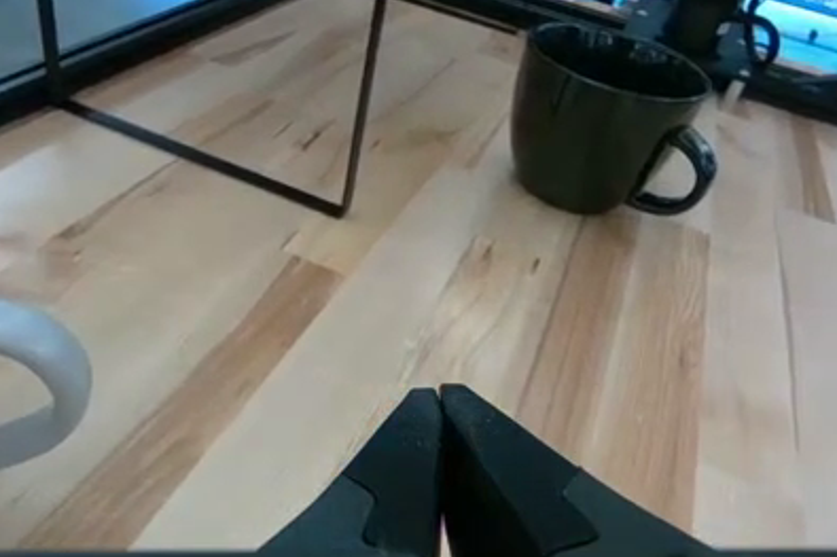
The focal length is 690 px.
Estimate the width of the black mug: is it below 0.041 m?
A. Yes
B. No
B
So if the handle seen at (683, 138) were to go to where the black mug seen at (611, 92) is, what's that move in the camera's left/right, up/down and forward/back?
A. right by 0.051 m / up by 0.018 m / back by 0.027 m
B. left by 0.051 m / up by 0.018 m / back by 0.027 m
B
